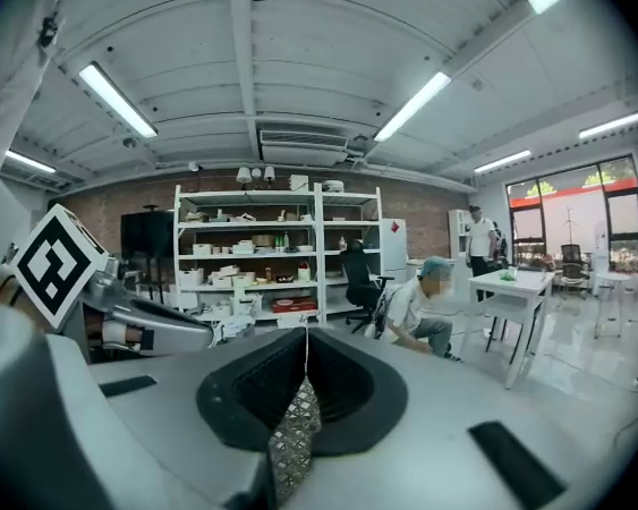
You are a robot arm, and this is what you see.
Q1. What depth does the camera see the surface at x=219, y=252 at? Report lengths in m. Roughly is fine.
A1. 2.24 metres or so.

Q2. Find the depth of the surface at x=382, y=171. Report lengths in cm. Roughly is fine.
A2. Around 309 centimetres.

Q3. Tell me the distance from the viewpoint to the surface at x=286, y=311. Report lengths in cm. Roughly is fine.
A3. Roughly 234 centimetres.

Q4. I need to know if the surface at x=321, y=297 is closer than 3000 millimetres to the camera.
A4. yes

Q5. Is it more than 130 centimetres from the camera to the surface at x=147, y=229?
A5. yes

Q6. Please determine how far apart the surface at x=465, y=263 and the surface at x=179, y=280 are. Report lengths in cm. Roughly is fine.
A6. Straight line: 522 centimetres.

